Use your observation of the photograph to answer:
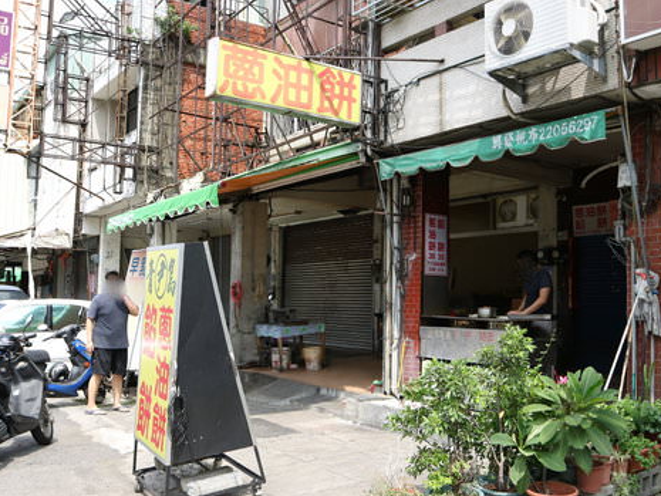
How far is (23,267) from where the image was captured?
88.6 ft

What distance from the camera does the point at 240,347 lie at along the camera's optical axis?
11.7 m

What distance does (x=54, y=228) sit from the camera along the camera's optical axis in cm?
1962

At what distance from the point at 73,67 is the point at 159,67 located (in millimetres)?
6664

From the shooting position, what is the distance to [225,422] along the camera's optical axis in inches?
184

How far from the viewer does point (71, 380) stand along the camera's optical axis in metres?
8.74

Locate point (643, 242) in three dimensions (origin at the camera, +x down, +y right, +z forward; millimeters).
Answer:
(-53, 2959, 5667)

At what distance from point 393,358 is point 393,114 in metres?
3.37

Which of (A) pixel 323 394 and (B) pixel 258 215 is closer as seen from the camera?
(A) pixel 323 394

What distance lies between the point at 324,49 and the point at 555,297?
6135 millimetres

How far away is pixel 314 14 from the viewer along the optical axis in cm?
1182

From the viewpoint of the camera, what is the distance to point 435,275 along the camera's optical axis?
8.38 metres

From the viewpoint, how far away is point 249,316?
39.0 ft

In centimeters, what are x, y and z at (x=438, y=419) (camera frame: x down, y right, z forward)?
(125, 78, 432)

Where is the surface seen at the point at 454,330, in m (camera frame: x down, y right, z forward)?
(1.07, 1.61, 7.77)

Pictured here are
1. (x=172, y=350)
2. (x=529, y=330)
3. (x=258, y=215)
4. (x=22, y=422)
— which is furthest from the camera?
(x=258, y=215)

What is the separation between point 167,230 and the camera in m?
15.5

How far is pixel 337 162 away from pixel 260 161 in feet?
16.1

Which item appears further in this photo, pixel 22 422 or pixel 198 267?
pixel 22 422

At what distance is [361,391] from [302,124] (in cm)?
528

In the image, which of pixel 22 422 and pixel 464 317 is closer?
pixel 22 422

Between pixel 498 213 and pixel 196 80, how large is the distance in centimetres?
845

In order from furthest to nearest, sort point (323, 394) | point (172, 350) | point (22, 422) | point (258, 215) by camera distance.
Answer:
1. point (258, 215)
2. point (323, 394)
3. point (22, 422)
4. point (172, 350)
